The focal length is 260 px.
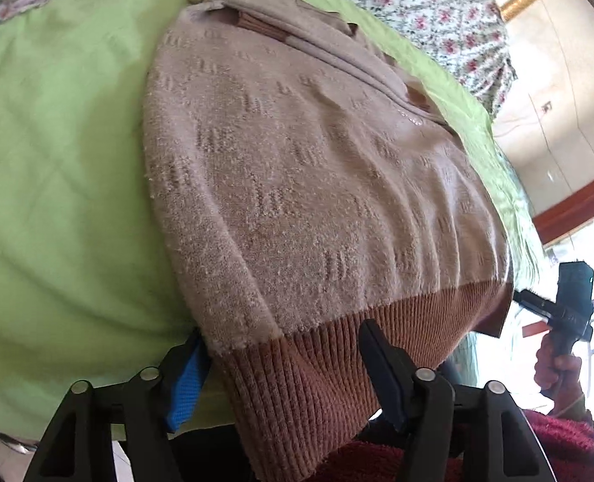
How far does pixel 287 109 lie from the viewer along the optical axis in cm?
18.4

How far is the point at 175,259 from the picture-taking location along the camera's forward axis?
9.6 cm

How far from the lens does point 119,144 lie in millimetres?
113

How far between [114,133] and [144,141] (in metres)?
0.029

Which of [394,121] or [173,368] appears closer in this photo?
[173,368]

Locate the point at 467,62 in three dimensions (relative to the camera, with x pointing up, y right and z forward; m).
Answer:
(0.645, 0.606, 0.622)

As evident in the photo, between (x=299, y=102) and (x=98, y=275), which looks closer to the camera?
(x=98, y=275)

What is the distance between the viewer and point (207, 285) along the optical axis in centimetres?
9.6

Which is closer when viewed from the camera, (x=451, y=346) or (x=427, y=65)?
(x=451, y=346)

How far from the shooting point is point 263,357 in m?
0.095

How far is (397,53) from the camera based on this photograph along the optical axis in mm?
508

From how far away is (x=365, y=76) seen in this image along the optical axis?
31.3 cm

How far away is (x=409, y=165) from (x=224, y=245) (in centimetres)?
21.3

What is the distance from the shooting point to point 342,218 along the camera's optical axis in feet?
0.507

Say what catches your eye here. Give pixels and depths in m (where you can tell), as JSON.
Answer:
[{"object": "green sheet", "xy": [49, 190]}, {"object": "brown ribbed hem", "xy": [320, 372], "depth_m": 0.116}, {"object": "beige knit sweater", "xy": [316, 173], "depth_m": 0.164}]

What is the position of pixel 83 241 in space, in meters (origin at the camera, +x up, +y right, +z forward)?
(0.001, -0.094, 0.088)

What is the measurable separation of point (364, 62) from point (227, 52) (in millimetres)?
246

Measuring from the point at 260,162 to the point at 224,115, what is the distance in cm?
4.2
